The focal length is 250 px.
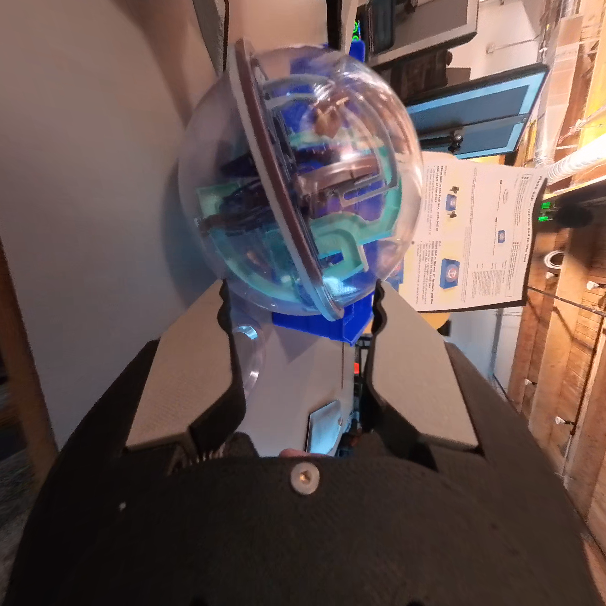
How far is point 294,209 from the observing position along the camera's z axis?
10.1 cm

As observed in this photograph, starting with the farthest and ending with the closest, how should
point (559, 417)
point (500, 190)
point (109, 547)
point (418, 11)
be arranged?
1. point (559, 417)
2. point (418, 11)
3. point (500, 190)
4. point (109, 547)

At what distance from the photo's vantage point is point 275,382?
0.340 metres

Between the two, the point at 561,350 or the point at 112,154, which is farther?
the point at 561,350

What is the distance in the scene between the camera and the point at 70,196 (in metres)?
0.123

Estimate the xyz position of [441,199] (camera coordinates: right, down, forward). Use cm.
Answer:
(26.1, -19.5, 47.9)

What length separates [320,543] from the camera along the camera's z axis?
0.042 meters

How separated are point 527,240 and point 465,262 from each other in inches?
7.69

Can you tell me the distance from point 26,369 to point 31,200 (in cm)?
7.6

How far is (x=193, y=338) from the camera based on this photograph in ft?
0.293

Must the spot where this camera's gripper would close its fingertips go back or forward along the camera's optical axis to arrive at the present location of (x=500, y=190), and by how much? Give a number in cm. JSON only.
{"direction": "forward", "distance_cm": 36.4}

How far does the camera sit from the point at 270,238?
117 mm

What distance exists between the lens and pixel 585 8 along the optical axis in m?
3.972

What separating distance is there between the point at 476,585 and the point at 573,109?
698.0 centimetres

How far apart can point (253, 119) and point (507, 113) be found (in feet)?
2.892

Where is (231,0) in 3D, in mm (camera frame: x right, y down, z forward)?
(-59, -251, 211)

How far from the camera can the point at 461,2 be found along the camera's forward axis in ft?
2.137

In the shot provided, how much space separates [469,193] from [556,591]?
588 mm

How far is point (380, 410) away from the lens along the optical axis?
0.225 feet

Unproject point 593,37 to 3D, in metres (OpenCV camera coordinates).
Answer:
(4.494, -4.104, 3.929)

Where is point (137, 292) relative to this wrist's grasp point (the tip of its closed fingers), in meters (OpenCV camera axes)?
(-0.102, 0.008, 0.005)

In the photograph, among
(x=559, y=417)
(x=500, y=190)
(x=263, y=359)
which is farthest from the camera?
(x=559, y=417)

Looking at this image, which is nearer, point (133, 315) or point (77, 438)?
point (77, 438)

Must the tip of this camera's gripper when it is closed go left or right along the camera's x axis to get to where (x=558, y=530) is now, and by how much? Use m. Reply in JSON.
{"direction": "right", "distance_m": 0.047}

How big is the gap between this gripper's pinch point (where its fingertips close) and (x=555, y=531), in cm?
12.9

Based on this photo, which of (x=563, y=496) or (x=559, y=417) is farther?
(x=559, y=417)

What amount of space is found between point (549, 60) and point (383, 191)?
659.2 centimetres
